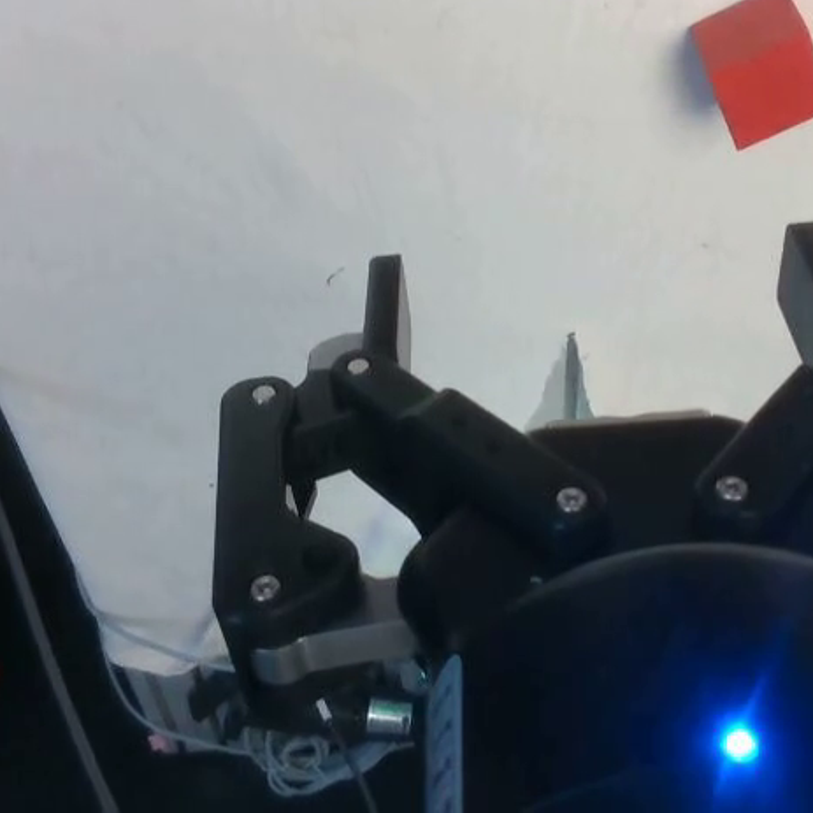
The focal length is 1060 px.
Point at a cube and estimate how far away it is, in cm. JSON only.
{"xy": [761, 64], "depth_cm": 50.6}
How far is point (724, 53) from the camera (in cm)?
51.4
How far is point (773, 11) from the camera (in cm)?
51.7
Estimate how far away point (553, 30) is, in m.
0.546
